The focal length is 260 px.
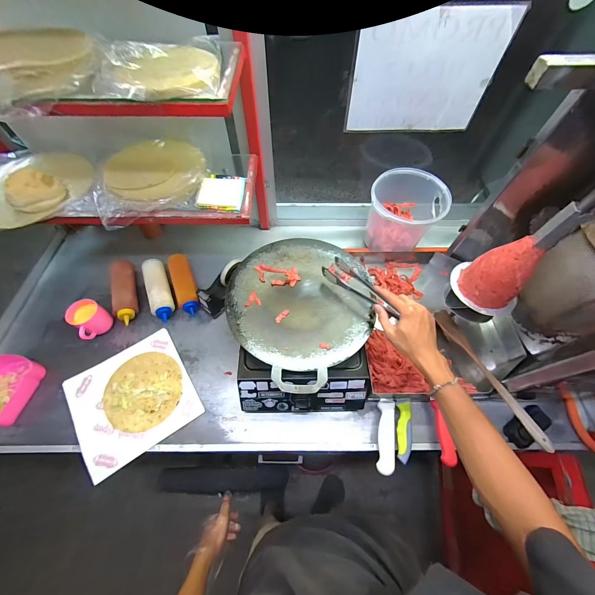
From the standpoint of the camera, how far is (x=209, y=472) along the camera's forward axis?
117.7cm

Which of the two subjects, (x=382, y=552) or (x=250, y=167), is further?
(x=250, y=167)

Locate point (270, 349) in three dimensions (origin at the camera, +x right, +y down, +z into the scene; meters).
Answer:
(-0.055, 0.106, 0.534)

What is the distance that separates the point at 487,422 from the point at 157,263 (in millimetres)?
852

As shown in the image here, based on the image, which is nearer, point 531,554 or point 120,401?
point 531,554

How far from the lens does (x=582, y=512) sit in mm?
560

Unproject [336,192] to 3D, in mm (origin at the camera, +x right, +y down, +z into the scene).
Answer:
(139, -371, 928)

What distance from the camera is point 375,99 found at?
1.979ft

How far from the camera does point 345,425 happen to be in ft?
2.004

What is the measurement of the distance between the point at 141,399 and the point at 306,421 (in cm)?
38.9

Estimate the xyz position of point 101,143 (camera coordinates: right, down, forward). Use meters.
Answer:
(-0.533, -0.418, 0.713)

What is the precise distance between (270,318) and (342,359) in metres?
0.177

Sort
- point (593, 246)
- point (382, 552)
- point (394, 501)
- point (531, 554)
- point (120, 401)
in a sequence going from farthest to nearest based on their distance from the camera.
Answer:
point (394, 501) > point (120, 401) > point (593, 246) > point (382, 552) > point (531, 554)

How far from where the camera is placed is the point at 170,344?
2.267 ft

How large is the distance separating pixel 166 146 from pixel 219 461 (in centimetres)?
123.5

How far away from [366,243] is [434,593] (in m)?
0.765

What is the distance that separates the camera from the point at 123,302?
2.318ft

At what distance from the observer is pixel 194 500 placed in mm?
1178

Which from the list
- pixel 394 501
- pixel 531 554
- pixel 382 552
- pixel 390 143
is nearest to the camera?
pixel 531 554

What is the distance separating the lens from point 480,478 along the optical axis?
1.237 feet

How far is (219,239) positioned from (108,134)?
1.318 feet

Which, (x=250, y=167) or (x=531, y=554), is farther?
(x=250, y=167)

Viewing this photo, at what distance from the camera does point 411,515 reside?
1256 mm
